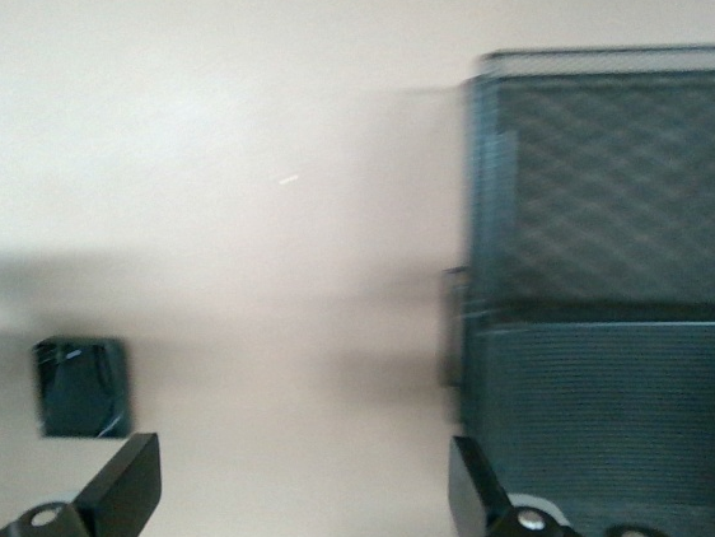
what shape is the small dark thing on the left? it's roughly square, a bit taller than it is wide.
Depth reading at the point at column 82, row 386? 38.7 cm
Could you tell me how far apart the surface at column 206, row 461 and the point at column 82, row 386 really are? 11.8 cm
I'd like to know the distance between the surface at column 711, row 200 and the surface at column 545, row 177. 11.6 cm
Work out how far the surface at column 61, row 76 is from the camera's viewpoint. 36.3 cm
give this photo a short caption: gripper above a pale surface
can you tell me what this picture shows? it's a blurry view of a pale surface with a small dark object on the left, a big dark mesh-like object on the right, and two black gripper fingers at the bottom.
